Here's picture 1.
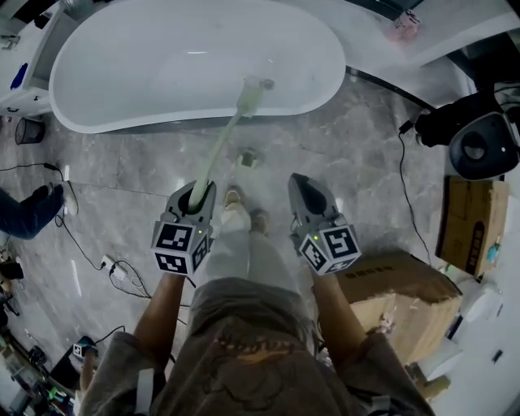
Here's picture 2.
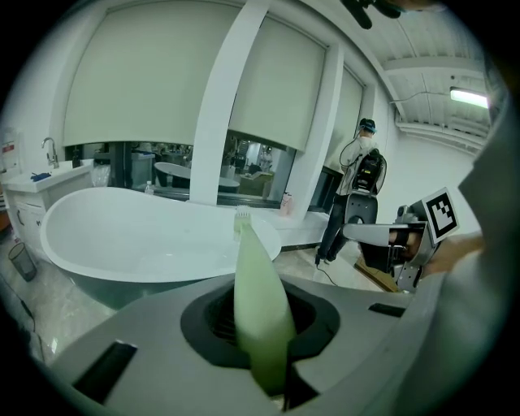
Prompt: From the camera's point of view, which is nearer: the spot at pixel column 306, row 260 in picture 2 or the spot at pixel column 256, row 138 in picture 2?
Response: the spot at pixel column 256, row 138 in picture 2

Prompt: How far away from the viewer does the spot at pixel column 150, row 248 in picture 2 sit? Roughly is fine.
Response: 626 millimetres

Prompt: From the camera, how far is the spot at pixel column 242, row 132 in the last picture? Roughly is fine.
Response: 918 millimetres

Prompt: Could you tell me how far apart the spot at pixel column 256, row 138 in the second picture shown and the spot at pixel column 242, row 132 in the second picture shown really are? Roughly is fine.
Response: 194 millimetres

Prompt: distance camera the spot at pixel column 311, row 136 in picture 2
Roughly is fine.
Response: 1058 millimetres

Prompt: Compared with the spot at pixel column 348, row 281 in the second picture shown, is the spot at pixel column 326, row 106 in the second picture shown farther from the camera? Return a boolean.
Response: false

